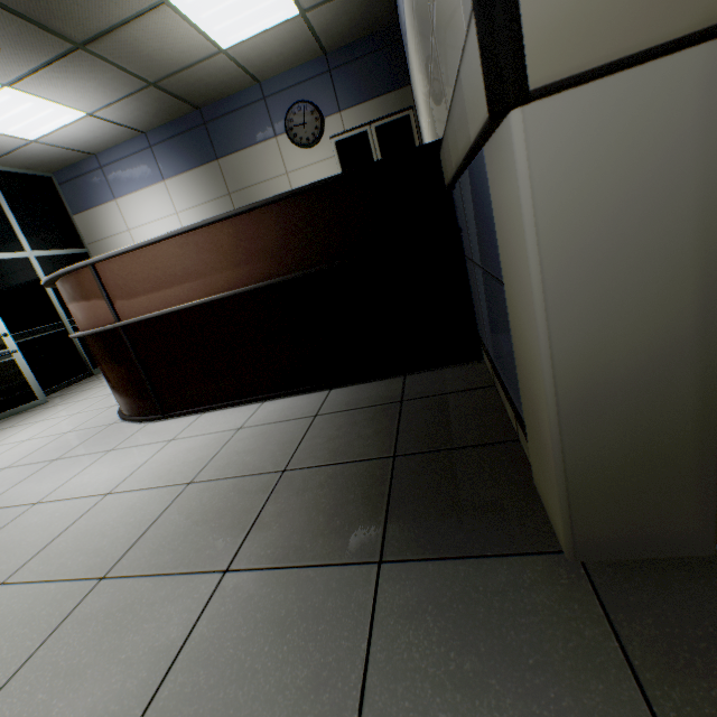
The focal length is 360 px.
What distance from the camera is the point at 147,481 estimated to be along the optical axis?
185 centimetres

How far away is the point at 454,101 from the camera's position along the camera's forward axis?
3.17 feet

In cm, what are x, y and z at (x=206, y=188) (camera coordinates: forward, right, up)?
(566, -240, 268)

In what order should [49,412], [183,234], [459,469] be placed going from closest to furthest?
[459,469] < [183,234] < [49,412]

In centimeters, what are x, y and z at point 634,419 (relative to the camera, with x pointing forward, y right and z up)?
(71, 55, -12)

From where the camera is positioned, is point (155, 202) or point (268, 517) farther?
point (155, 202)

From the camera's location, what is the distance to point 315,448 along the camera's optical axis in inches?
66.7

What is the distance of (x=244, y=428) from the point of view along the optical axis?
7.06 feet

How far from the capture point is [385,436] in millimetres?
1627

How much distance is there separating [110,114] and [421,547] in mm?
6330

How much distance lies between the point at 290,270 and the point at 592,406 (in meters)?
1.80

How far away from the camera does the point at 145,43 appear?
3.64 m

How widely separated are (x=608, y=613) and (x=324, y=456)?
43.3 inches

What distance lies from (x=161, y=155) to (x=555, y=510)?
6.90 m

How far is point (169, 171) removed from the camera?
5.68 m

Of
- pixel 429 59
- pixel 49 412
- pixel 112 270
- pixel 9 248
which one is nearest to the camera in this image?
pixel 429 59

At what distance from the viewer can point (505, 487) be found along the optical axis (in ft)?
3.73

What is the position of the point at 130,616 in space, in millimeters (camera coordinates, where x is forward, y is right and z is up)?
(1057, -672, -761)

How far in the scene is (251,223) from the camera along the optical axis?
6.92ft

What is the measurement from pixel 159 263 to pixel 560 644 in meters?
2.59

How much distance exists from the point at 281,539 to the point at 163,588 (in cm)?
39

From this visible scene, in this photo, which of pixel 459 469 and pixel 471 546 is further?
pixel 459 469

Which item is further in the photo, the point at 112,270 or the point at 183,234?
the point at 112,270
